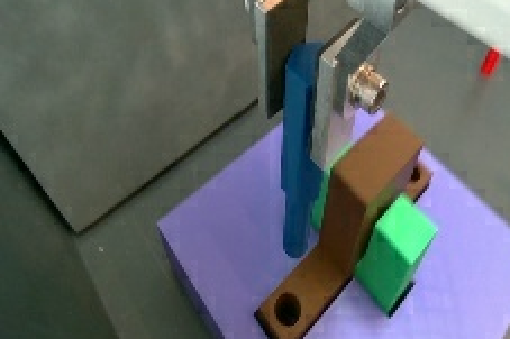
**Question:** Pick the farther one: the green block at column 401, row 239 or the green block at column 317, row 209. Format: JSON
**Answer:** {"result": "green block at column 317, row 209"}

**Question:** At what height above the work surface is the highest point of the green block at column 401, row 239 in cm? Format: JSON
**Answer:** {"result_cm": 10.8}

